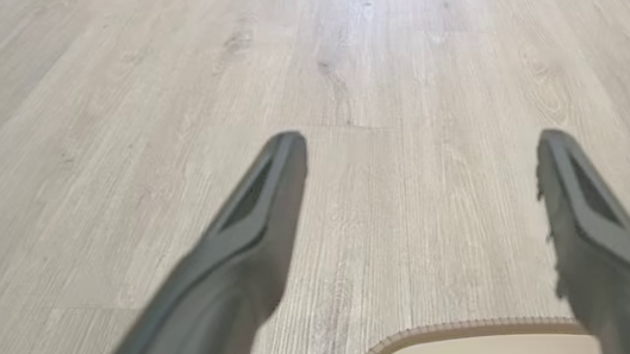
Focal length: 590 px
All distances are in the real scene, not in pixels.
The spot at (297, 317) lies at a distance from the spot at (256, 92) of about 405 mm.
In the real scene, the spot at (374, 185) and the spot at (420, 68) are separated by 296 mm, point to point.
Measured from the camera, the spot at (191, 105) is 921 mm away.
Measured from the camera, the spot at (256, 92) is 941 mm away.
Out of the spot at (420, 68) and the spot at (297, 317), the one further from the camera is the spot at (420, 68).
Measured from the camera, the spot at (374, 185) is 790 mm away.
The spot at (407, 78) sits 965 mm from the camera.
The spot at (235, 12) has a depth from the camera of 1130 mm.
